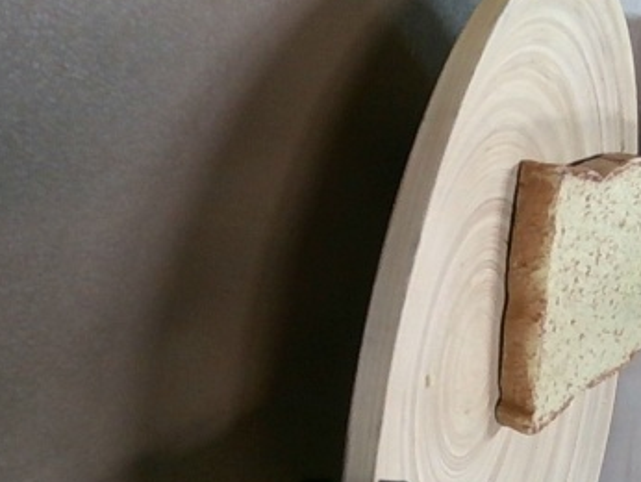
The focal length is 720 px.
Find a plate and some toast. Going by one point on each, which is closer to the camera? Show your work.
Plate: at (449, 382), depth ≈ 26.0 cm
Toast: at (590, 290), depth ≈ 32.2 cm
Comparison: 26.0 < 32.2
Answer: plate
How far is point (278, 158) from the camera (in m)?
0.181
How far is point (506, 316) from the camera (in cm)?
29.9
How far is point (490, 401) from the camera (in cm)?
30.4
